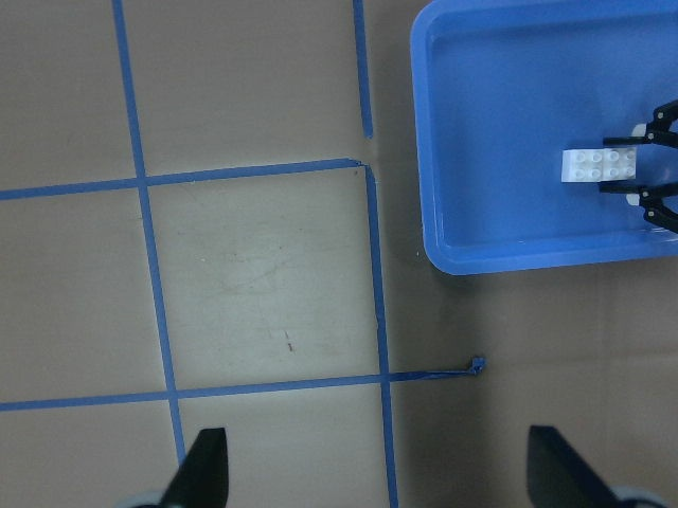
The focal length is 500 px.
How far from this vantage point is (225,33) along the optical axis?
1.606 feet

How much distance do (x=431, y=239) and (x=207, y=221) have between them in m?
0.235

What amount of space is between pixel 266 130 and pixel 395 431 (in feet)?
1.179

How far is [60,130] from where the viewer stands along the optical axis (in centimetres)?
51.0

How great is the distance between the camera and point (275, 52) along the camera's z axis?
0.492m

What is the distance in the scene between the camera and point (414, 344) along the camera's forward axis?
54.5 cm

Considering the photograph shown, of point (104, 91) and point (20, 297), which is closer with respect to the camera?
point (104, 91)

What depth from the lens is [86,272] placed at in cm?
53.7

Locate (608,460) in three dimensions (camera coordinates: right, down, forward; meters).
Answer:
(0.299, 0.239, 0.566)

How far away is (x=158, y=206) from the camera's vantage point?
0.523 metres

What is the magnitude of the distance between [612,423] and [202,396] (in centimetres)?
46.3

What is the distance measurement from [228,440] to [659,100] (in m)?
0.583

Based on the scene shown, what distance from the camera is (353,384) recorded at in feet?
1.811

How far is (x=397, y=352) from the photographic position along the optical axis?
1.795ft

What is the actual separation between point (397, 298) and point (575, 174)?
0.719ft

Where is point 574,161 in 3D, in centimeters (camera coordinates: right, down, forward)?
(22.4, -9.0, 48.8)

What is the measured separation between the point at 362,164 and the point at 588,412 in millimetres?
375

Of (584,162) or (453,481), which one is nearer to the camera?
(584,162)

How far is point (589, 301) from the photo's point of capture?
534 millimetres

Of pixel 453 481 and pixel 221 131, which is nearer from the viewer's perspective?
pixel 221 131

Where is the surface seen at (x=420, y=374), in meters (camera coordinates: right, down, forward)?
(0.080, 0.134, 0.549)
